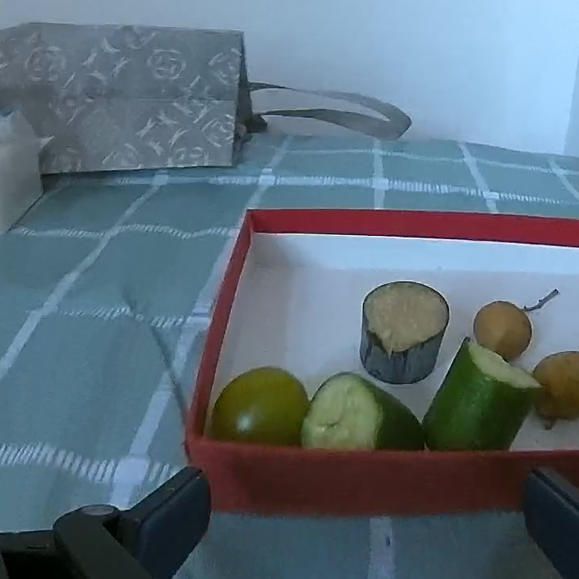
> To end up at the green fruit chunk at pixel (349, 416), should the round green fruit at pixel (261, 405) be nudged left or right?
right
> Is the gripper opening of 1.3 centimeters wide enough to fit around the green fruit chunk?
no
